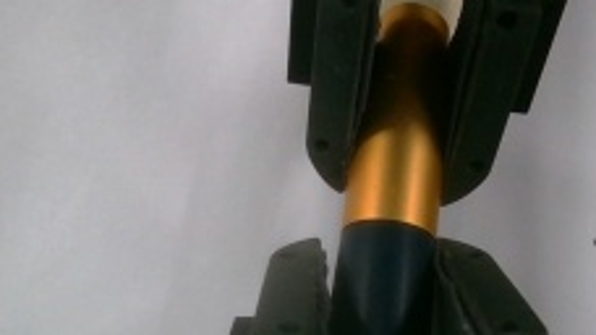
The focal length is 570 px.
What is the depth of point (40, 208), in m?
0.14
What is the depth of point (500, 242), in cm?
16.5
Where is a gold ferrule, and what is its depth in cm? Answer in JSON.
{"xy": [393, 192], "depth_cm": 8.7}
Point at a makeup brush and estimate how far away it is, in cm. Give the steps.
Position in the image: (380, 317)
Endpoints: (340, 245), (431, 255)
Span in the image = √((431 − 340)² + (255 − 245)²) = 92 px
True span ≈ 1.4 cm
Depth = focal length × true span / span in the image = 570 × 1.4 / 92 = 8.7 cm
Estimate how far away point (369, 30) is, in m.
0.09
